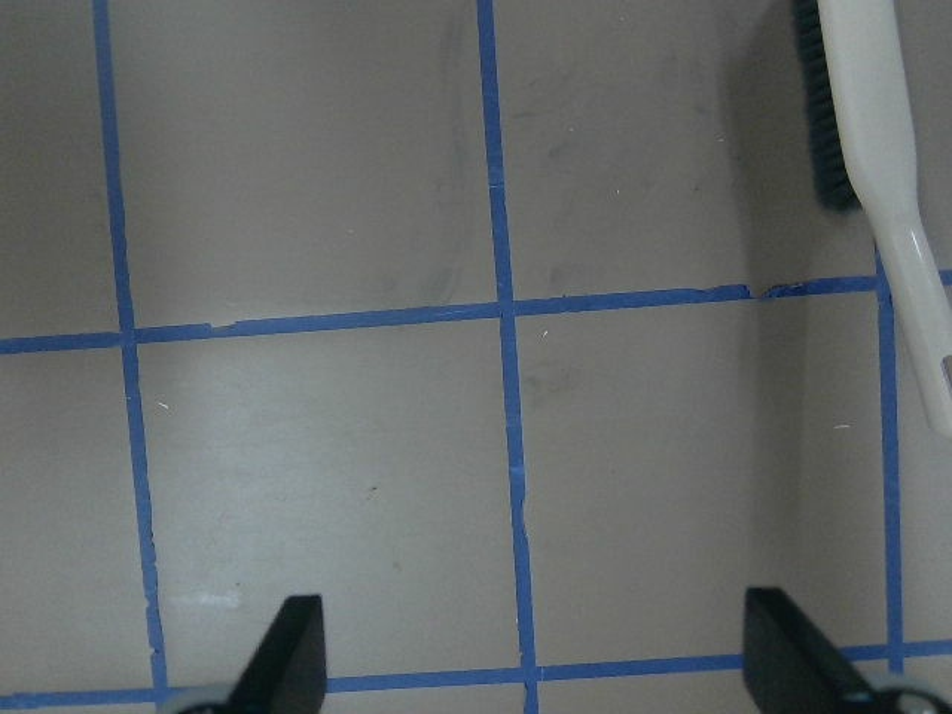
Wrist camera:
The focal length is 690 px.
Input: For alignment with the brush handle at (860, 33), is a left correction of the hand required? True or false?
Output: false
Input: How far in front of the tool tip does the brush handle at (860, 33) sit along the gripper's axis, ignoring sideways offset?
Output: About 23.4 cm, forward only.
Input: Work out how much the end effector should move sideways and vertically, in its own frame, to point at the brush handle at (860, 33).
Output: Move the gripper 19.6 cm to the right and 21.5 cm up.
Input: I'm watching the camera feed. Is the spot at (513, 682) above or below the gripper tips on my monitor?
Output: In the 2D image, the spot at (513, 682) is below the gripper tips.
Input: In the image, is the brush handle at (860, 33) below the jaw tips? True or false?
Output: False.
